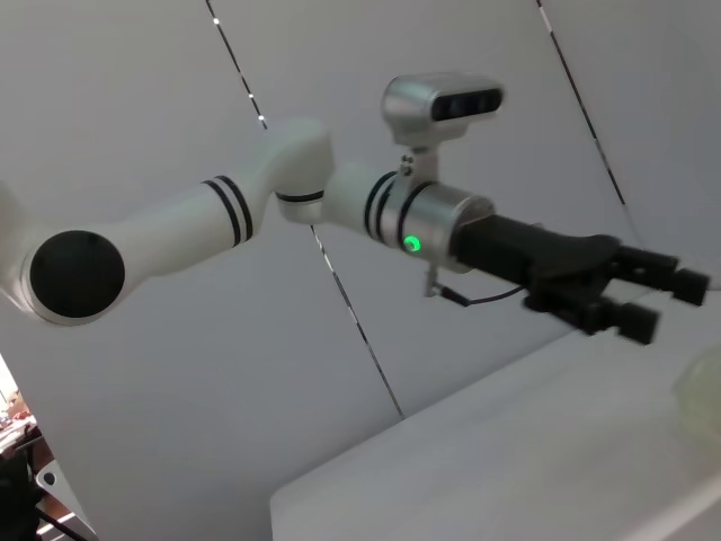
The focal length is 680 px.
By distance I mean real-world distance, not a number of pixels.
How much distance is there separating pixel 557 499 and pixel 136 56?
0.687m

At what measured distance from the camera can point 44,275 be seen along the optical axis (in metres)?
0.461

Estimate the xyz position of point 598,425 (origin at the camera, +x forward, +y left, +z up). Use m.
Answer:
(0.632, -0.212, -0.141)

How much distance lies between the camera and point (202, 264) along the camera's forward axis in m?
0.872

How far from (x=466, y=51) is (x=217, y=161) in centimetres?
35.8

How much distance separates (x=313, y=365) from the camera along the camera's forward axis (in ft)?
2.962

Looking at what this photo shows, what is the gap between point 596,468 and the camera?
0.560 m

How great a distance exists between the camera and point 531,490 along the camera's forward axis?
0.571 metres

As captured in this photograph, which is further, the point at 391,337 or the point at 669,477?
the point at 391,337

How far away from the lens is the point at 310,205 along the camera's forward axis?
599 mm

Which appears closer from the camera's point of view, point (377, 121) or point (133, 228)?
point (133, 228)

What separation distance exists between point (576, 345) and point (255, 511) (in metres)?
0.469

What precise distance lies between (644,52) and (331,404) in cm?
57.4

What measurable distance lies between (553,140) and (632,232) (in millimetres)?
173

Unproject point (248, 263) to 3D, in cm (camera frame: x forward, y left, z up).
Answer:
(88.1, 15.4, 1.1)

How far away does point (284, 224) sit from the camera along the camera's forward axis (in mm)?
886

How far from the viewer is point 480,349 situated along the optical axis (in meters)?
0.938

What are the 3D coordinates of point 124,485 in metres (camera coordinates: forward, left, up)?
(0.868, 0.307, -0.269)

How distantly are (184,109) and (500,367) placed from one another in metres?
0.538

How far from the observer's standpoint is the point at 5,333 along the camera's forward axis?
83.8 centimetres
